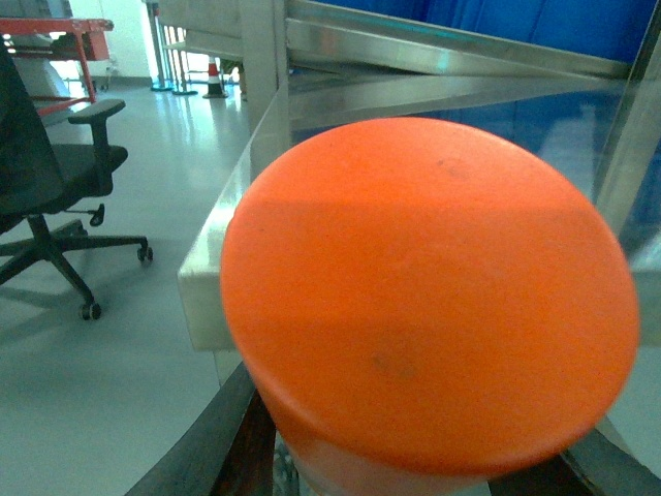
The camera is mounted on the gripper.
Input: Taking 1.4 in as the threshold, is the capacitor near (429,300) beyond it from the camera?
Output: yes
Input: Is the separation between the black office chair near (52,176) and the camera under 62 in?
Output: yes
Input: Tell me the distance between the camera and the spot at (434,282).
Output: Looks like 2.4 in.
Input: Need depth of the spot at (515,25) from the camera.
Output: 27.7 in from the camera.
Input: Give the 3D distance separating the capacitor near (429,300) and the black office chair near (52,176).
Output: Somewhere around 55.6 in.
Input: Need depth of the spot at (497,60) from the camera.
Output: Estimated at 26.2 in.
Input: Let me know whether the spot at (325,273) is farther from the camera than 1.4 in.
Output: yes
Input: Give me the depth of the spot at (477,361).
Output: About 2.2 in.
